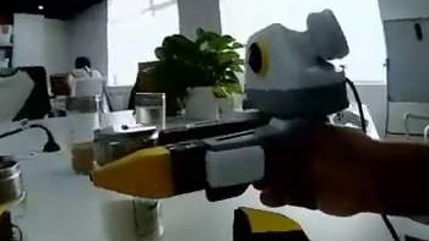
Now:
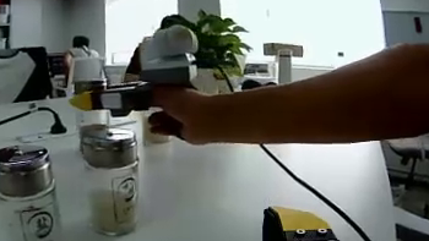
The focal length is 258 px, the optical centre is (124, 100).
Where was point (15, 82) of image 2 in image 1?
[14, 101]
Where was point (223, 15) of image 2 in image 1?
[223, 32]
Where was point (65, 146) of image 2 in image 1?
[58, 163]
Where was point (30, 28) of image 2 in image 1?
[32, 49]
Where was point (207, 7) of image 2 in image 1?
[206, 25]
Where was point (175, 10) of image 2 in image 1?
[177, 30]
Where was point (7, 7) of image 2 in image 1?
[10, 28]
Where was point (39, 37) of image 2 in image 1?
[42, 57]
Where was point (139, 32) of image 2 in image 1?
[140, 53]
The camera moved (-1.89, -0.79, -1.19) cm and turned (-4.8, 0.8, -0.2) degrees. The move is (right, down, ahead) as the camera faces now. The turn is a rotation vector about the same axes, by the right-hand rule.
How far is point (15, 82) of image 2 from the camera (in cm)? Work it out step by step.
Same point in image 1: (14, 101)
Lens distortion: too large to triangulate
Depth by eye ≈ 112.4 cm
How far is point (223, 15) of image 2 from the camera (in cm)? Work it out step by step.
Same point in image 1: (223, 32)
Lens distortion: too large to triangulate
Depth by eye ≈ 256.2 cm
